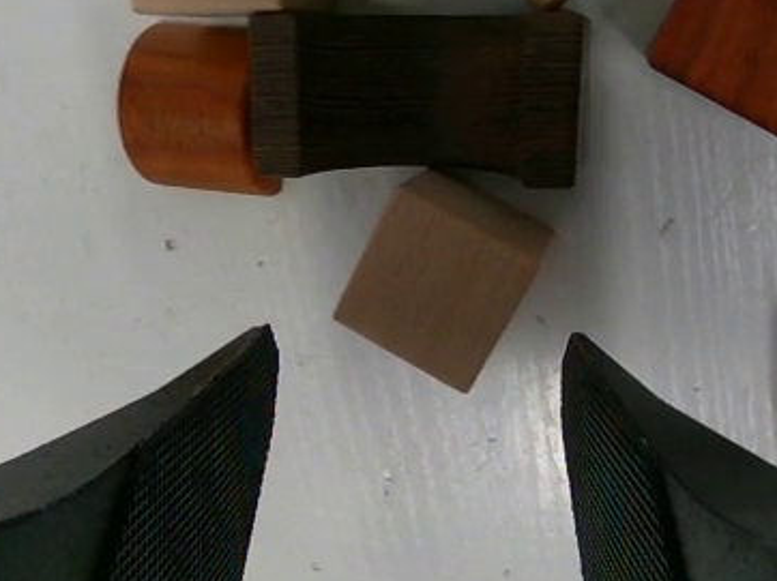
Drawing a vertical line through the tan cube at x=443, y=277, how many of the orange-red cylinder at x=187, y=110 and the tan cube at x=443, y=277 lie strictly to its left in the picture: none or one?
[A] one
[B] none
A

If this picture were projected onto a screen, which side would the reddish-brown block at x=773, y=1 be on for the audience in front: right or left?
[A] left
[B] right
B

Which side of the orange-red cylinder at x=187, y=110, right or left as the camera sees it, would you poke so that it slides closer to the dark brown block at x=415, y=97?
[A] left
[B] right
A

If this picture were rotated 180 degrees, would the reddish-brown block at x=773, y=1 end up to the left or right of the tan cube at x=443, y=277?
[A] right
[B] left
B

